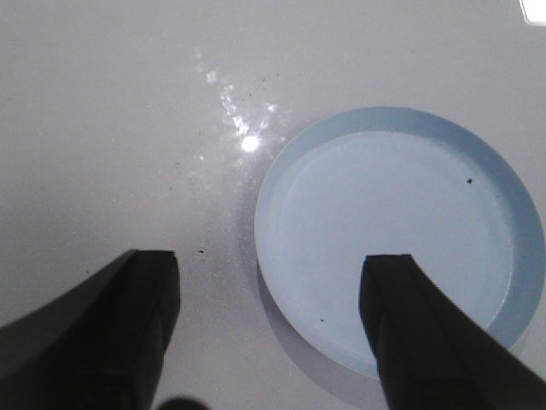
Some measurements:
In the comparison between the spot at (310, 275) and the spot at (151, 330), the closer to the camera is the spot at (151, 330).
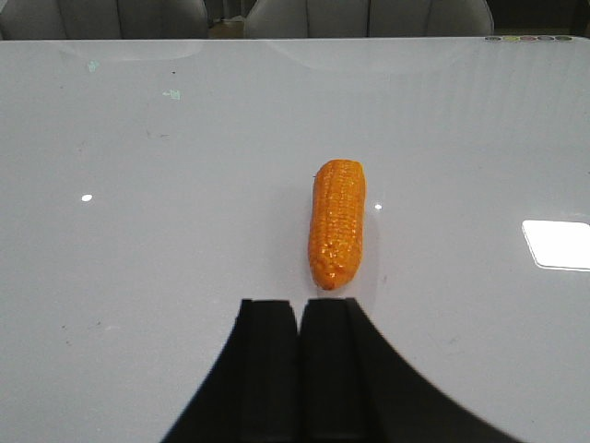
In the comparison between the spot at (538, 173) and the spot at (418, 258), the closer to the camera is the spot at (418, 258).
